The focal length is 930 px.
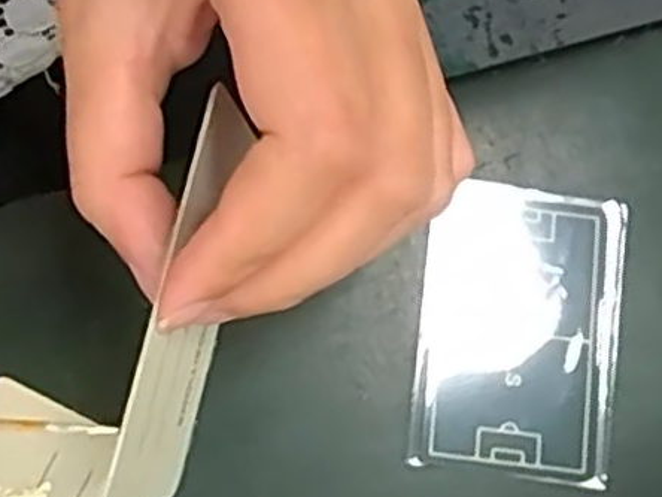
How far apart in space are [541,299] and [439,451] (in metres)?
0.057

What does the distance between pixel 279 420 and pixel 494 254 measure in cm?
8.4

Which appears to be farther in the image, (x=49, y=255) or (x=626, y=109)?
(x=626, y=109)

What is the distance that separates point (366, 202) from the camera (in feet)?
0.537

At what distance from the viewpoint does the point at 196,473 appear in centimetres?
28.2

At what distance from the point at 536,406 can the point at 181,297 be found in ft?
0.511

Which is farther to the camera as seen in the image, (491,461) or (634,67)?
(634,67)

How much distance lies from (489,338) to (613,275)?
44mm

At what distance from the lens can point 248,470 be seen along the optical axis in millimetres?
284

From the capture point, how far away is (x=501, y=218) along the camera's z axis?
299 millimetres

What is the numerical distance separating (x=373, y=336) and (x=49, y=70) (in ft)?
0.718

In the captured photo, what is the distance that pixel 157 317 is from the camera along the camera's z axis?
0.563ft

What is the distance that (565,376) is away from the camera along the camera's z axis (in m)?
0.291

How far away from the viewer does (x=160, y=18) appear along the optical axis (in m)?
0.181

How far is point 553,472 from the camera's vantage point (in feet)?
0.943

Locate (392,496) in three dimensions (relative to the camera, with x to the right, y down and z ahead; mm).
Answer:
(18, 74, 285)

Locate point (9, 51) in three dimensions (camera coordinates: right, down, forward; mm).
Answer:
(-138, -84, 391)

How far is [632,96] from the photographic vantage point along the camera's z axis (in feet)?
1.033

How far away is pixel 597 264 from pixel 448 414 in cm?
6.6

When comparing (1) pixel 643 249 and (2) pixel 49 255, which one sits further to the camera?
(1) pixel 643 249

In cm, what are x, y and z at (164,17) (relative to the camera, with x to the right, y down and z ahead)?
(-3.3, -4.5, 18.0)
